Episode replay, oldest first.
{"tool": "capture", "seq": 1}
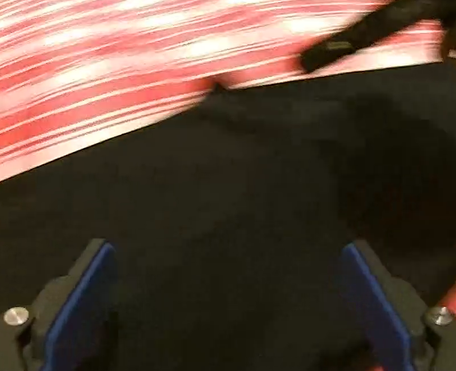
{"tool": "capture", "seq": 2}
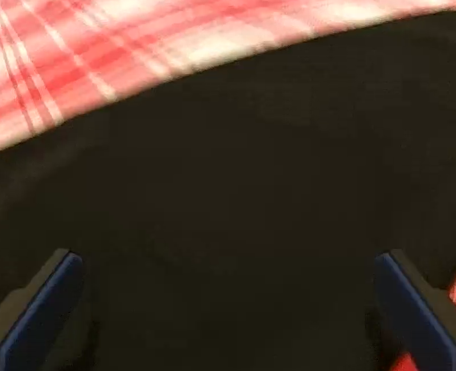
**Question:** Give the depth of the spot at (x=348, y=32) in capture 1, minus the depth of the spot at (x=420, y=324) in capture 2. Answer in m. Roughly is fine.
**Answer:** 0.08

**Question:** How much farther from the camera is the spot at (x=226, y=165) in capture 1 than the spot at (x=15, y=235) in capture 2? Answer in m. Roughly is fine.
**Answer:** 0.09

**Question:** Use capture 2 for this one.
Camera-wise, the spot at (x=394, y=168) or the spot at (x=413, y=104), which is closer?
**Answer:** spot at (x=394, y=168)

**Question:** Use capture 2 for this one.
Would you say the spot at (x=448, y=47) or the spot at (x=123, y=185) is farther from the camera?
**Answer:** spot at (x=448, y=47)

